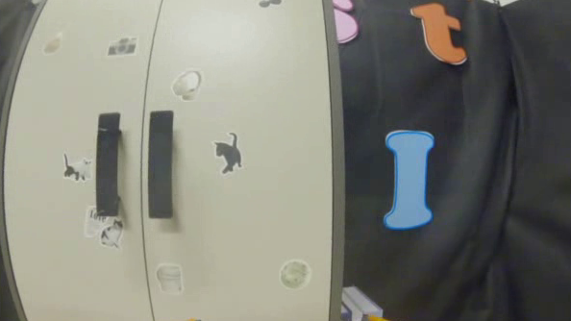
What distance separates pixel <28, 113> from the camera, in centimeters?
40.0 cm
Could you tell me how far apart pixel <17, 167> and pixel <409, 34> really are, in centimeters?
111.0 cm
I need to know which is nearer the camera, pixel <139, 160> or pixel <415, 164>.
pixel <139, 160>
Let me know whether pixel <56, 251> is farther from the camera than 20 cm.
yes
